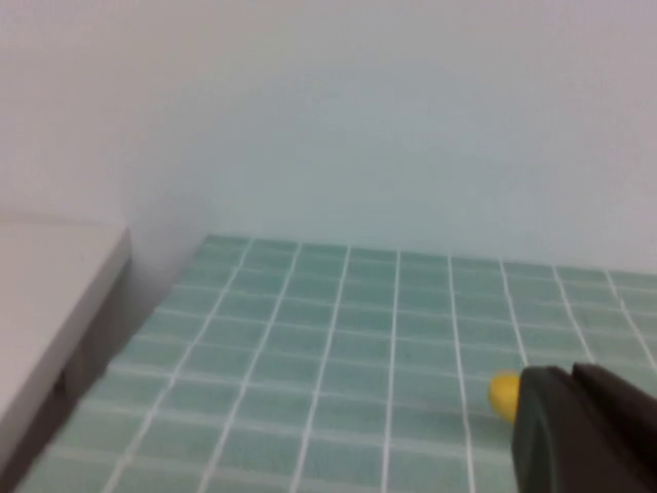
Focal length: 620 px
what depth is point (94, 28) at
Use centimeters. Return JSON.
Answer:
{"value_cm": 57.5}
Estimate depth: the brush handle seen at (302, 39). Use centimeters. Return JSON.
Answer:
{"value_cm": null}
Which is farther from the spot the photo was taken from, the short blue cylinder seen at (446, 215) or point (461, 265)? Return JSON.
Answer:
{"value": null}
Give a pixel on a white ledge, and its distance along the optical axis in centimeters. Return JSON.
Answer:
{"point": [50, 297], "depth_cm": 54.4}
